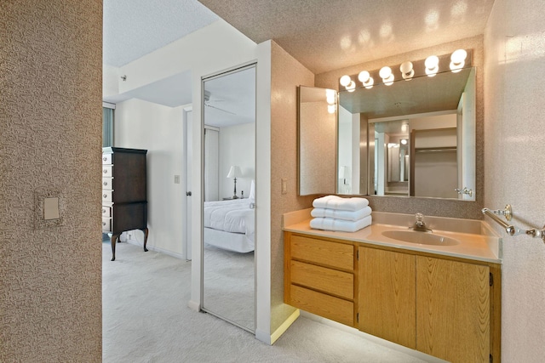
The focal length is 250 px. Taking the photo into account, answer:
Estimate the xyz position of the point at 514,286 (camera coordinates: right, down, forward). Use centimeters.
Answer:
(102, 44, 107)

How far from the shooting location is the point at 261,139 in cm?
195

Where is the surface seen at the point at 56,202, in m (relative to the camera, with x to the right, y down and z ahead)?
(-0.75, 0.07, 0.88)

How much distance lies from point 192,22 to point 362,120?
1.83 m

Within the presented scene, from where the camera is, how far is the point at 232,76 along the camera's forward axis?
216 cm

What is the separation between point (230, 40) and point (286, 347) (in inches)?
97.5

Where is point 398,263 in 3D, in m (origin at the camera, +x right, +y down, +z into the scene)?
(0.78, 0.51, 1.57)

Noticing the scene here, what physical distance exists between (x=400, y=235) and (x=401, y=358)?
2.72ft

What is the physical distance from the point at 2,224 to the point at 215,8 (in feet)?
4.89

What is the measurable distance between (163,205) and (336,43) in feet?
11.0

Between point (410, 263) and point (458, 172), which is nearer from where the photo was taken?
point (410, 263)

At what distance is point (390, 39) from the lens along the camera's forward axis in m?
1.87

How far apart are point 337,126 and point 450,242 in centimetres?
131

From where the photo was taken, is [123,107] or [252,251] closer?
[252,251]

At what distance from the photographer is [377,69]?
86.1 inches

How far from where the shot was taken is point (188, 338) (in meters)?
1.94

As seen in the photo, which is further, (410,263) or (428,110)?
(428,110)

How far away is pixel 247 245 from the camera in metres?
2.19

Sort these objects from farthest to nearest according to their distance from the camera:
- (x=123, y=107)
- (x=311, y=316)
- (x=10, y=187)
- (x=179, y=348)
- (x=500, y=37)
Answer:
1. (x=123, y=107)
2. (x=311, y=316)
3. (x=179, y=348)
4. (x=500, y=37)
5. (x=10, y=187)

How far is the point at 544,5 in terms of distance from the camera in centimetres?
79

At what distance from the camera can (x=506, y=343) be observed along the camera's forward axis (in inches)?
47.0

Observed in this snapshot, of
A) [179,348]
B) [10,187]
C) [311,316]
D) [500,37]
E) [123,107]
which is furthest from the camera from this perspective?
[123,107]

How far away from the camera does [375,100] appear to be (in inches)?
87.7
